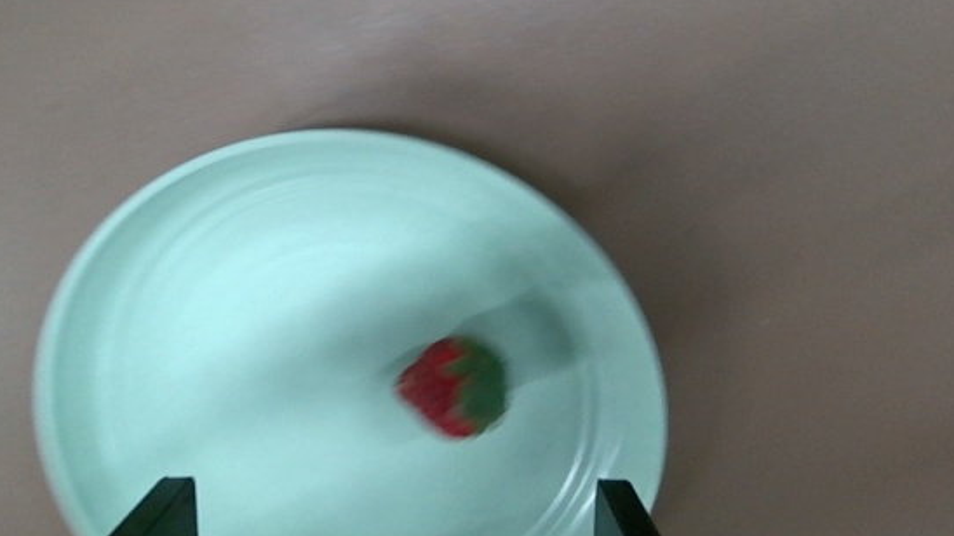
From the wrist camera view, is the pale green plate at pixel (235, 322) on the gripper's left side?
yes
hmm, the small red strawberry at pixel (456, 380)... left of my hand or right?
right
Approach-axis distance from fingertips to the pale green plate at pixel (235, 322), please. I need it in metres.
about 0.063 m
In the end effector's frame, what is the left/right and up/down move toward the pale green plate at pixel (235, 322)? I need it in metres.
0.058 m left; 0.029 m up
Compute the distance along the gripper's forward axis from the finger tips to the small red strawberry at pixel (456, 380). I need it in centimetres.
about 3.9 cm
